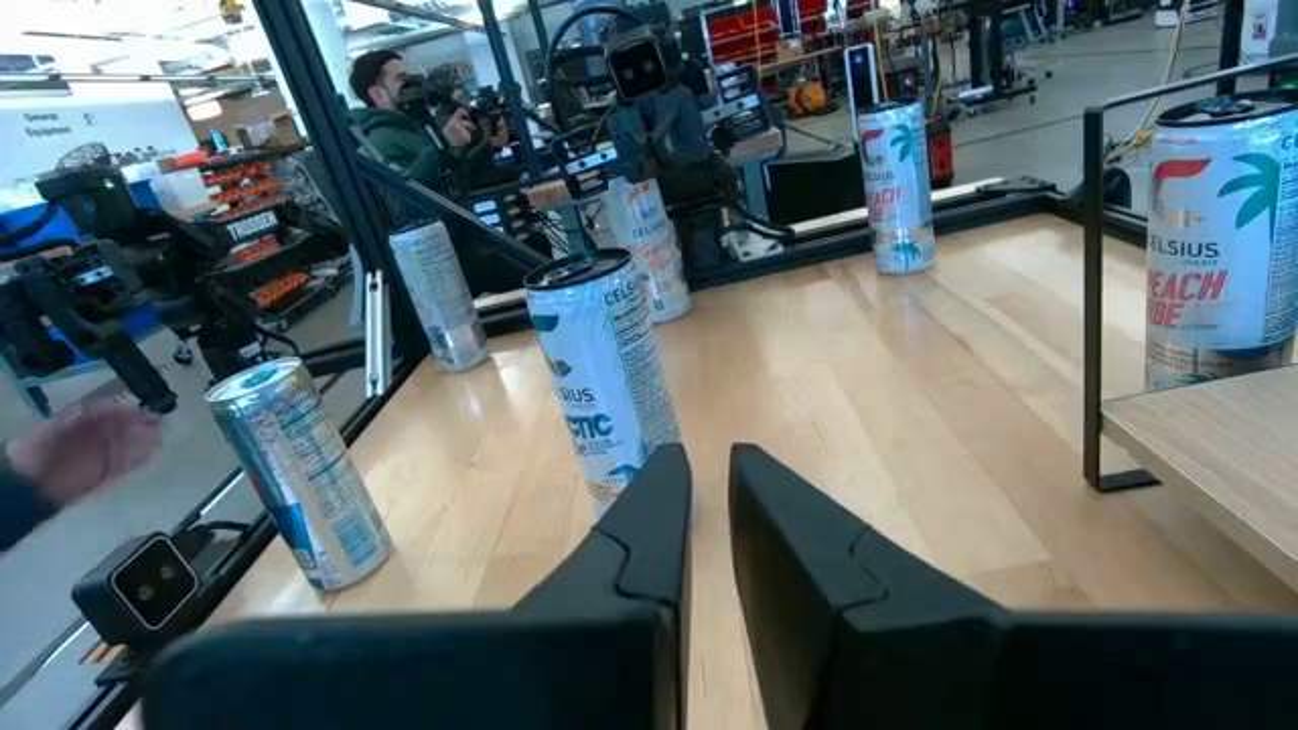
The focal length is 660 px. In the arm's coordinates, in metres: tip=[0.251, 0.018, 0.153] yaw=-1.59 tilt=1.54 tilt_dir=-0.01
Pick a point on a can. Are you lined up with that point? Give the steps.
Can: pixel (268, 408)
Where the gripper would land, going straight down: below the picture
Error right in the picture ≈ -0.231 m
Error up in the picture ≈ 0.224 m
Picture right, in the arm's axes = (cos(yaw), sin(yaw)) = (cos(-1.59), sin(-1.59)) = (-0.019, -1.000)
Picture up, in the arm's axes = (-sin(yaw), cos(yaw)) = (1.000, -0.019)
Move = error right × picture right + error up × picture up = -0.231 × (-0.019, -1.000) + 0.224 × (1.000, -0.019) = (0.228, 0.227) m
New position = tip + move = (0.251, 0.018) + (0.228, 0.227) = (0.479, 0.245) m
Distance to move = √(0.228² + 0.227²) = 0.322 m
Lined up (within 0.02 m)? 0.322 ≥ 0.02, so no
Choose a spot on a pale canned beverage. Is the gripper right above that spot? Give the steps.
Pale canned beverage: pixel (589, 301)
Where the gripper would land, going straight down: below the picture
Error right in the picture ≈ -0.043 m
Error up in the picture ≈ 0.193 m
Picture right, in the arm's axes = (cos(yaw), sin(yaw)) = (cos(-1.59), sin(-1.59)) = (-0.019, -1.000)
Picture up, in the arm's axes = (-sin(yaw), cos(yaw)) = (1.000, -0.019)
Move = error right × picture right + error up × picture up = -0.043 × (-0.019, -1.000) + 0.193 × (1.000, -0.019) = (0.194, 0.039) m
New position = tip + move = (0.251, 0.018) + (0.194, 0.039) = (0.445, 0.057) m
Distance to move = √(0.194² + 0.039²) = 0.198 m
Lined up (within 0.02 m)? 0.198 ≥ 0.02, so no
